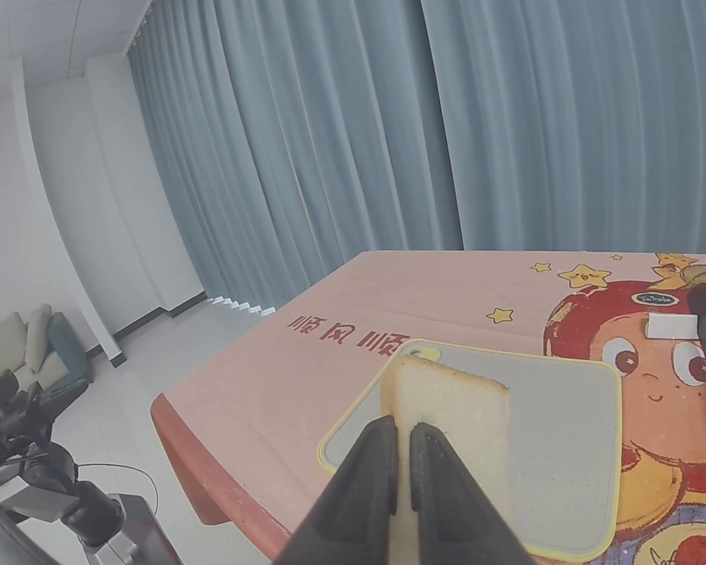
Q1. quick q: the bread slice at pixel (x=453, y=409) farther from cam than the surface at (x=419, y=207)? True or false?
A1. false

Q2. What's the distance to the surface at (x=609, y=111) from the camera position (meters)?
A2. 0.598 m

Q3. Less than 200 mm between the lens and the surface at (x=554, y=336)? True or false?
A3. false

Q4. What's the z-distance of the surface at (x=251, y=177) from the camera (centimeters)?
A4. 181.2 cm

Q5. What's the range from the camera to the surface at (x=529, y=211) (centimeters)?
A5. 91.1 cm

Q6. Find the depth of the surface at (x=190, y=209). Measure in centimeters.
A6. 263.9 cm

